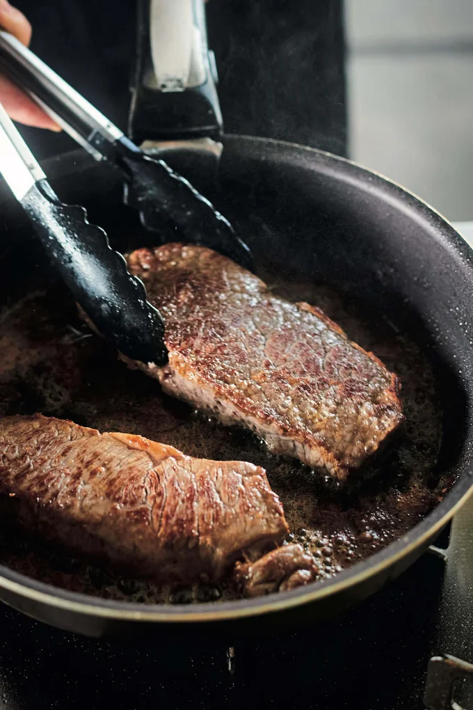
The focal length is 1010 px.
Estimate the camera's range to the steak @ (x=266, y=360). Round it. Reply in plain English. In this image, the depth of the steak @ (x=266, y=360) is roughly 45 centimetres.
